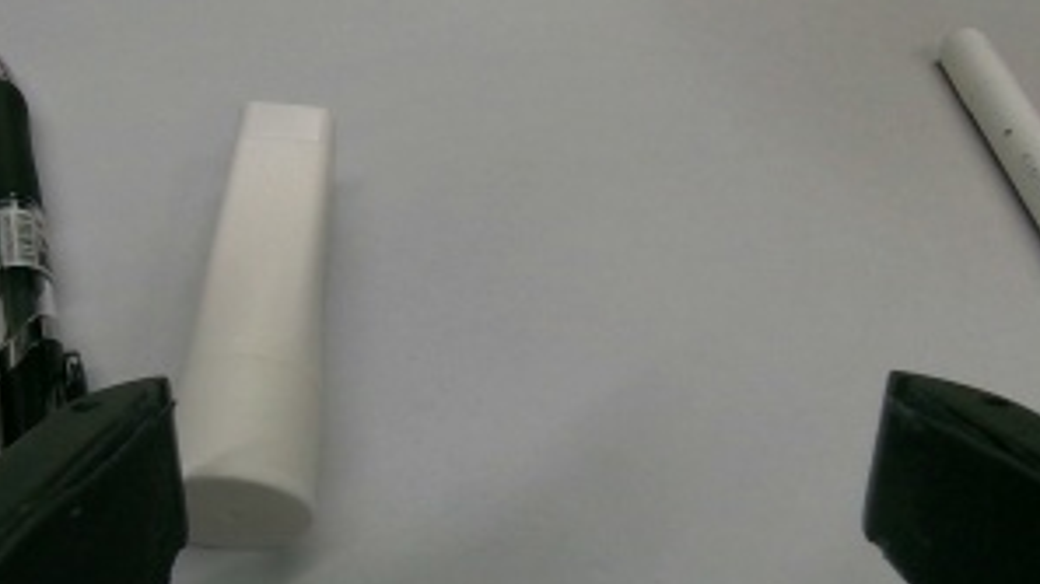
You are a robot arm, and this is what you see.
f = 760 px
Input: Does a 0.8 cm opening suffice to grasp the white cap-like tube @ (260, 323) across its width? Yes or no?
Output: no
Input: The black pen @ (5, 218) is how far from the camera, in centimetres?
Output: 14.4 cm.
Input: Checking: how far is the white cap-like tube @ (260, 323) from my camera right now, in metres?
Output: The camera is 0.125 m from the white cap-like tube @ (260, 323).
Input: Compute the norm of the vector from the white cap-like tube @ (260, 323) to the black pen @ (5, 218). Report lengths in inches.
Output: 2.4 in or so.
